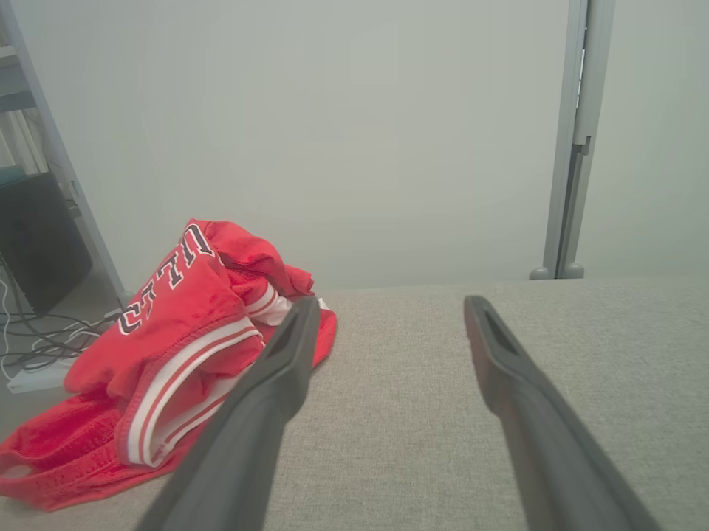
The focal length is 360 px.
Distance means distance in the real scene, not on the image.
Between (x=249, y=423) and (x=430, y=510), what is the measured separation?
190 millimetres

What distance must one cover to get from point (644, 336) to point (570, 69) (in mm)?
511

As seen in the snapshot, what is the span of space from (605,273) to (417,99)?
54.2 cm

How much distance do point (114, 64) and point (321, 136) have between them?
379mm

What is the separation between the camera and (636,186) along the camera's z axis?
2.136 feet

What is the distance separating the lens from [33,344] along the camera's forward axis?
1.158 meters

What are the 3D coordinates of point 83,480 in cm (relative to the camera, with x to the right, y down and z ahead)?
(-18.4, 14.7, 25.3)

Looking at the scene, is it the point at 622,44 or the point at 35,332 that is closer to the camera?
the point at 622,44

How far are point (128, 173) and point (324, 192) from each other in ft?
1.280

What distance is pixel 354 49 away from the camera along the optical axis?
2.065ft

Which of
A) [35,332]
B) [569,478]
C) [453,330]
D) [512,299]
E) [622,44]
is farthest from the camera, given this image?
[35,332]

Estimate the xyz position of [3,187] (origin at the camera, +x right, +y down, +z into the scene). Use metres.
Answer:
(-1.167, -0.259, 1.302)

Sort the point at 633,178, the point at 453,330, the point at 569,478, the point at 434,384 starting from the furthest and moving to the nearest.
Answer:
the point at 633,178 > the point at 453,330 > the point at 434,384 > the point at 569,478

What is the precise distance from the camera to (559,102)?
616 millimetres

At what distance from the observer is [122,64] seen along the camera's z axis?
68.4 centimetres

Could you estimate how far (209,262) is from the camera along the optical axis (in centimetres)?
28.4

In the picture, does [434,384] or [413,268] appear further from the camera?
[413,268]

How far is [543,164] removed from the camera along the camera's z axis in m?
0.659

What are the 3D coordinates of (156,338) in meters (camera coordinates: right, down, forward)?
(-0.132, 0.049, 0.255)

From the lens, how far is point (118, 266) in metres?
0.868

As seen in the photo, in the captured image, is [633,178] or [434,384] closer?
[434,384]

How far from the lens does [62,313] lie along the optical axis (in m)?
1.388

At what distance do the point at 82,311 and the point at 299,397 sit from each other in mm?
1615
